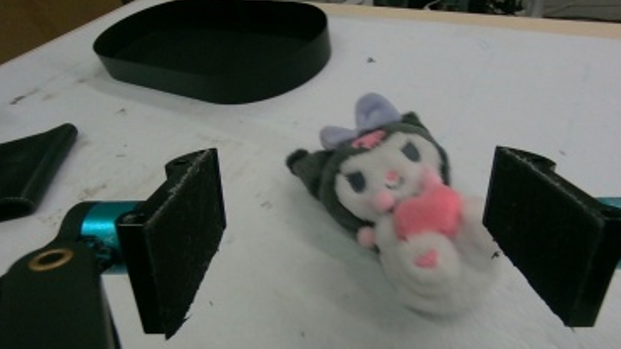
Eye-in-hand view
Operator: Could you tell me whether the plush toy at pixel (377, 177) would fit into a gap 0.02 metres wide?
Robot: No.
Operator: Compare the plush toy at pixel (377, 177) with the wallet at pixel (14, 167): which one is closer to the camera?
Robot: plush toy
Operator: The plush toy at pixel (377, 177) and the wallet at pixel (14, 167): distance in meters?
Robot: 0.297
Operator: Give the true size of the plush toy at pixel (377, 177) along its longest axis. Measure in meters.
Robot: 0.107
